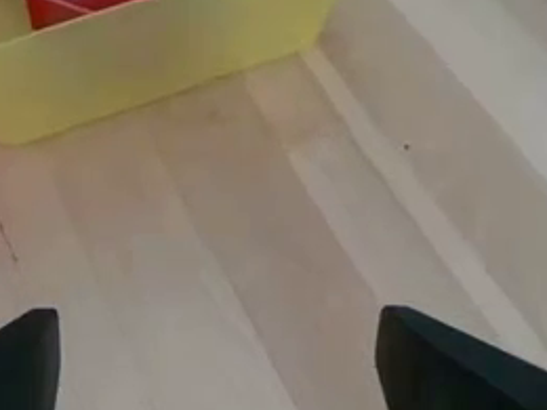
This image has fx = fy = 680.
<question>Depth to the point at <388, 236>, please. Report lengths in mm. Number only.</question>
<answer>285</answer>
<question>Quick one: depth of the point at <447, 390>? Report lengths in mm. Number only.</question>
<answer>89</answer>
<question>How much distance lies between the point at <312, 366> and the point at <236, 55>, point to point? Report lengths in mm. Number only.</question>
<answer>142</answer>
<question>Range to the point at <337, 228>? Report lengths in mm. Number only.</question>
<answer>285</answer>
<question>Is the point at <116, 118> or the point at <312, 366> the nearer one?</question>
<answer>point at <312, 366></answer>
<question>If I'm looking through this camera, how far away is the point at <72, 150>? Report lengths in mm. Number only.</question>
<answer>292</answer>
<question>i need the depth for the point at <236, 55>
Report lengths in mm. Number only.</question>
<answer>311</answer>
